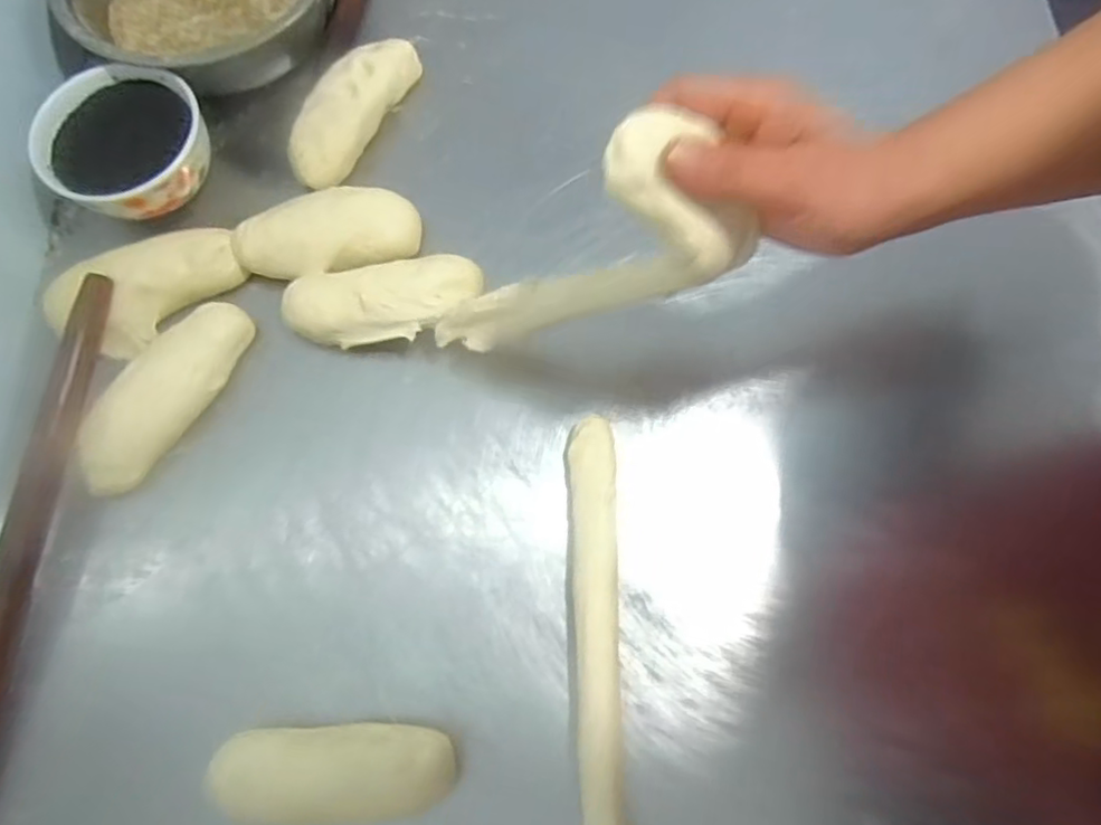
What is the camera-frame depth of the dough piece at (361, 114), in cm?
53.0
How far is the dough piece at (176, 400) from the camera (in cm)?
45.8
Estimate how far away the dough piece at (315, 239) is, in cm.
49.8
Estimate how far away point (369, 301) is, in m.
0.46
